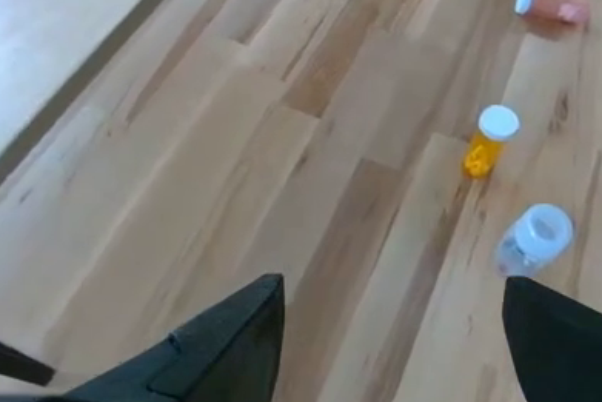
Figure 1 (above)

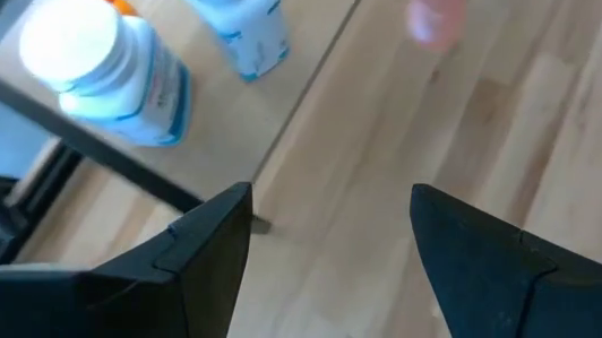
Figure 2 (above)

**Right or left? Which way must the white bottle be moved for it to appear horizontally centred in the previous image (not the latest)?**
Left.

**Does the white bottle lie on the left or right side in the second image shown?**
Left.

